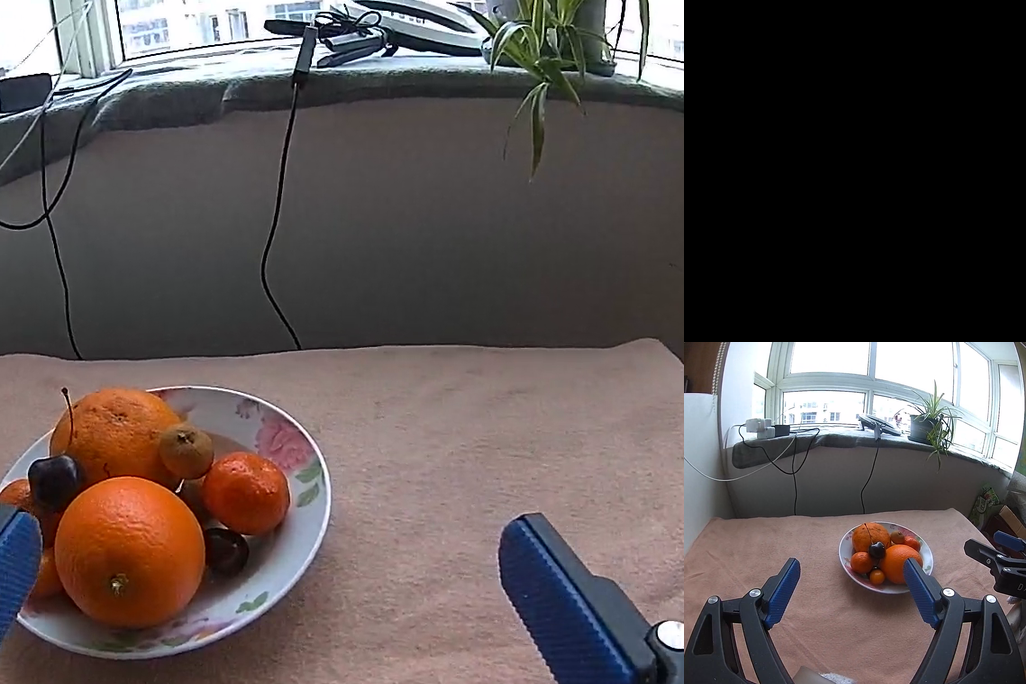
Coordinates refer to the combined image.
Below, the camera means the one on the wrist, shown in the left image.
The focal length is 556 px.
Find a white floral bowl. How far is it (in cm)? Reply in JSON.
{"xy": [303, 509], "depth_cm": 25.7}
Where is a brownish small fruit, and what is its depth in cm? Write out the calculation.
Position in the image: (185, 450)
Endpoints: (179, 423), (191, 480)
Size in pixels = sqrt((191 - 179)^2 + (480 - 423)^2) = 58 px
True size ≈ 2.7 cm
Distance from the camera = focal length * true size / size in pixels = 556 * 2.7 / 58 = 25.9 cm
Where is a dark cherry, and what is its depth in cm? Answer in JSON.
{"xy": [55, 480], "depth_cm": 23.1}
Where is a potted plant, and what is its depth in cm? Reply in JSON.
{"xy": [542, 4], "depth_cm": 31.8}
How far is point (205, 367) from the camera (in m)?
0.415
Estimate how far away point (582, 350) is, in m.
0.374
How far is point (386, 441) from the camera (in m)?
0.324
